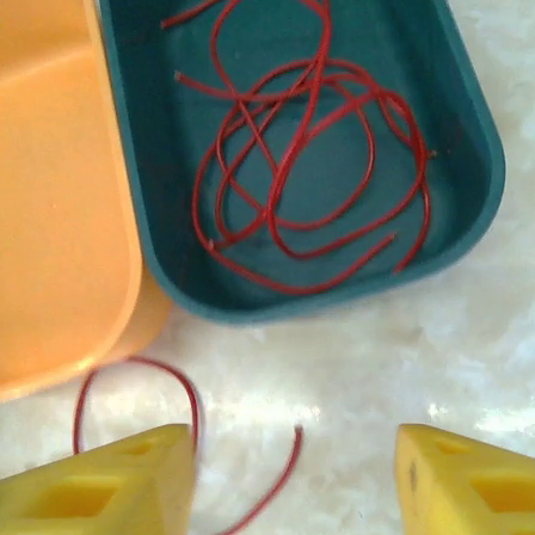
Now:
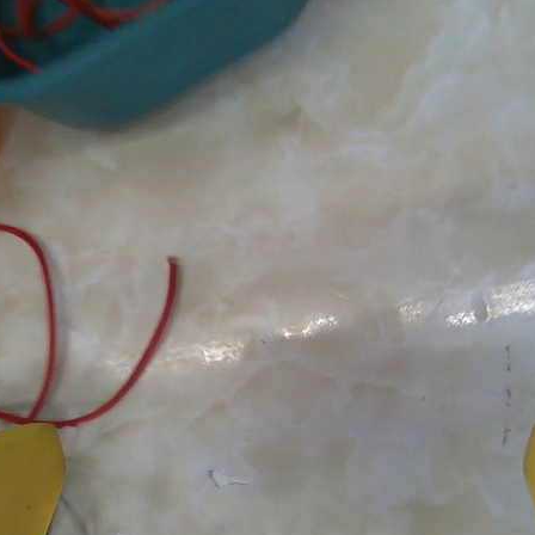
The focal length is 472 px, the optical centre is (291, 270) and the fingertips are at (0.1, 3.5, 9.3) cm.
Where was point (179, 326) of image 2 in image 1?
[294, 485]
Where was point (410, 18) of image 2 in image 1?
[522, 278]
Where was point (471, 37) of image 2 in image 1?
out of view
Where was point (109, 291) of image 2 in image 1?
[241, 441]
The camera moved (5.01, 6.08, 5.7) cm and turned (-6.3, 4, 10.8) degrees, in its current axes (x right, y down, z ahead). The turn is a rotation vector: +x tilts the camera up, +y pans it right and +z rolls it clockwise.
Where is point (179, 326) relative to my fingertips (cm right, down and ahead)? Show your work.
Same point in image 1: (294, 485)
Lens distortion: small
With the camera's turn undone = (294, 485) rotated by (6.3, -4, -10.8) degrees = (296, 424)
Disparity in x = 296 - 179 = 117 px
Pixels from centre = 296 - 291 = 5 px
Depth = (focal length * move right - pixels from centre * move ahead) / disparity = (472 * 5.01 - 5 * 5.7) / 117 = (2364.72 - 28.5) / 117 = 2336.22 / 117 = 20.0 cm
Right of the camera = (x - centre x) * depth / focal length = (179 - 291) * 20.0 / 472 = -4.7 cm
Down from the camera = (y - centre y) * depth / focal length = (326 - 270) * 20.0 / 472 = 2.4 cm
Offset = (right, down, depth) - fingertips = (-4.7, 2.4, 20.0) - (0.1, 3.5, 9.3) = (-4.8, -1.1, 10.7) cm
If I closed now, would that point be between the fingertips? no
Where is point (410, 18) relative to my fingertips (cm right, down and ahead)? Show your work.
Same point in image 1: (522, 278)
Lens distortion: small
With the camera's turn undone = (522, 278) rotated by (6.3, -4, -10.8) degrees = (477, 187)
Disparity in y = 187 - 18 = 169 px
Pixels from centre = 187 - 270 = -83 px
Depth = (focal length * move down - pixels from centre * move ahead) / disparity = (472 * 6.08 - (-83) * 5.7) / 169 = (2869.76 - (-473.1)) / 169 = 3342.86 / 169 = 19.8 cm
Right of the camera = (x - centre x) * depth / focal length = (410 - 291) * 19.8 / 472 = 5.0 cm
Down from the camera = (y - centre y) * depth / focal length = (18 - 270) * 19.8 / 472 = -10.6 cm
Offset = (right, down, depth) - fingertips = (5.0, -10.6, 19.8) - (0.1, 3.5, 9.3) = (4.9, -14.1, 10.5) cm
If I closed now, would that point be between the fingertips? no
